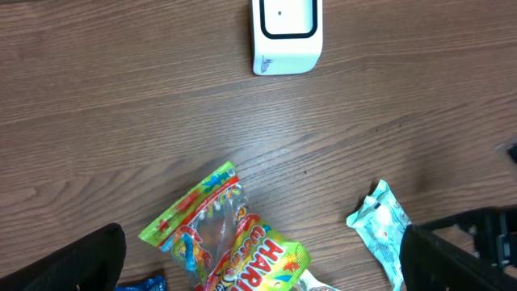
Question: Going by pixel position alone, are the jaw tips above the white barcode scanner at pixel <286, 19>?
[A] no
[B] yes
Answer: [A]

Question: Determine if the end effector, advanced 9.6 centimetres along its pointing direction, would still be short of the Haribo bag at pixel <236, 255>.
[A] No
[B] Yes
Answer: [B]

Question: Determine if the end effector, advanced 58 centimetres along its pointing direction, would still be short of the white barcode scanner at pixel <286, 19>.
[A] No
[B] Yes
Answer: [A]

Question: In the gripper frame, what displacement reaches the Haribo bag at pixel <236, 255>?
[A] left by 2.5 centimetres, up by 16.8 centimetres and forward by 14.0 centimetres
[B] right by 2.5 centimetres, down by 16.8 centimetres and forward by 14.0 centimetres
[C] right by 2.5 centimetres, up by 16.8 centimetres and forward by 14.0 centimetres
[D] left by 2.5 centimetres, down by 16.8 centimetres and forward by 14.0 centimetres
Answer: [D]

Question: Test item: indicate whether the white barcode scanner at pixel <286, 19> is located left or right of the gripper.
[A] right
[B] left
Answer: [A]

